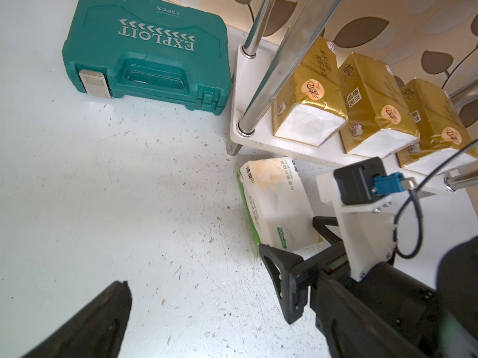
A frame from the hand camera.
Question: how far is the green tool case located at (149, 49) in front of gripper along the direction its pointing
[inches]
Answer: 11.9

Question: tell me up or down in the wrist image to point at the green tool case located at (149, 49)
Answer: up

Question: sideways offset the green tool case located at (149, 49) vs gripper
[inches]
Answer: left: 4.7

